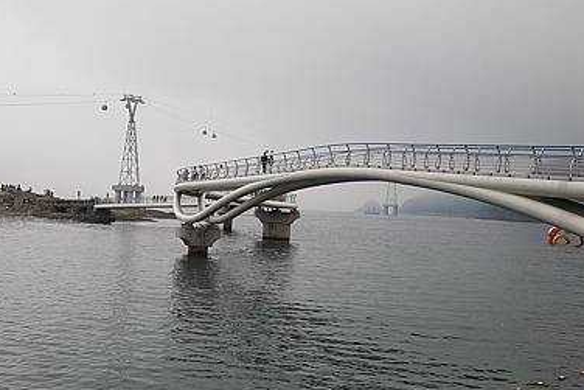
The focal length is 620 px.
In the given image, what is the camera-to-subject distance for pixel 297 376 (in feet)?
53.4

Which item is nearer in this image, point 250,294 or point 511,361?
point 511,361

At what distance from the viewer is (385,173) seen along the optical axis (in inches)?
1226

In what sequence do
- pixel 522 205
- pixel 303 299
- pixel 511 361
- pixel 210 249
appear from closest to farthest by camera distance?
pixel 511 361 → pixel 522 205 → pixel 303 299 → pixel 210 249

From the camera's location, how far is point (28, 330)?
2011cm

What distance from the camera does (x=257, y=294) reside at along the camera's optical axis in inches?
1317

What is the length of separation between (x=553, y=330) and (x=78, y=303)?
2049 cm

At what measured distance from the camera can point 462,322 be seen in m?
26.9

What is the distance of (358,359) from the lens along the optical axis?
18762mm

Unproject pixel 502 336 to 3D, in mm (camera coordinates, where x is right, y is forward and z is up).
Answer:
(8085, 24282, -5480)

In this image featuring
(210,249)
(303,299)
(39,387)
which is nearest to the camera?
(39,387)

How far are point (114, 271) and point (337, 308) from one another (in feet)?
60.1

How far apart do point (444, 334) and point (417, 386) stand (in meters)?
8.16

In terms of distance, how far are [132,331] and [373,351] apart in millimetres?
8255

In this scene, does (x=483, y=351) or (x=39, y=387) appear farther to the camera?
(x=483, y=351)

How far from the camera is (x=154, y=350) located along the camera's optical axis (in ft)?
60.4

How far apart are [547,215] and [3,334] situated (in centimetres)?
1915

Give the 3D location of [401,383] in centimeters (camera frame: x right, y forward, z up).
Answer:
(286, 1625, -494)

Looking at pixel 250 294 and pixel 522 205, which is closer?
pixel 522 205

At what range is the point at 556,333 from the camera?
2598cm

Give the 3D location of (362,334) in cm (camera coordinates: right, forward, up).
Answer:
(260, 2297, -520)

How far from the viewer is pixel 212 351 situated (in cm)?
1871

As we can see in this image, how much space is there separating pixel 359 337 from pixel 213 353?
6.17 meters
